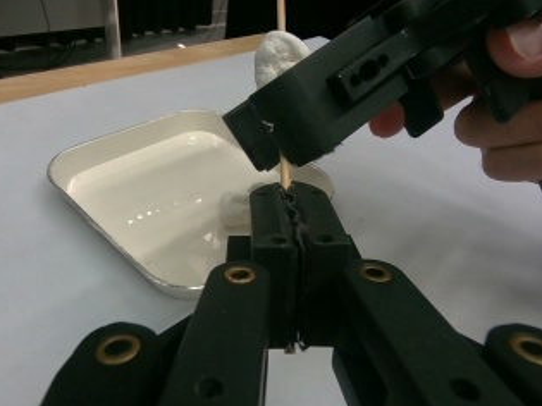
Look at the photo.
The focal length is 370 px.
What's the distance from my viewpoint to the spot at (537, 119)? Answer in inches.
It's about 5.8 inches away.

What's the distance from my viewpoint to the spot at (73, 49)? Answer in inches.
It's about 73.9 inches away.

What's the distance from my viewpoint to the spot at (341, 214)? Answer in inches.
It's about 10.8 inches away.

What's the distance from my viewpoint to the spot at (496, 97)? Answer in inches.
It's about 5.0 inches away.

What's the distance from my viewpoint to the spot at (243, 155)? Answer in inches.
It's about 12.1 inches away.

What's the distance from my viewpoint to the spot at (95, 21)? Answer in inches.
It's about 62.7 inches away.

